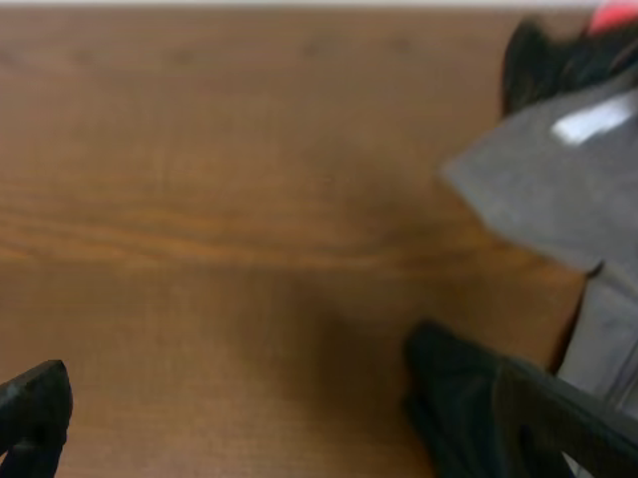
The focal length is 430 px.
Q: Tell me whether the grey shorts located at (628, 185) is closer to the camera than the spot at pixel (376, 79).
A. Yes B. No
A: A
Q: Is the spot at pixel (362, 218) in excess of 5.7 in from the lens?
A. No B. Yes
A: B
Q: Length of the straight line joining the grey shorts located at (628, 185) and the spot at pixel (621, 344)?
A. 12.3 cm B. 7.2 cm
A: A
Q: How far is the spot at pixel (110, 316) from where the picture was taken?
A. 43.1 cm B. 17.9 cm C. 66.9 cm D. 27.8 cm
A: D
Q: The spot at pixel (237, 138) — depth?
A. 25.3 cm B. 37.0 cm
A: B
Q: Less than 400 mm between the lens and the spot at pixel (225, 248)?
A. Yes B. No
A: A
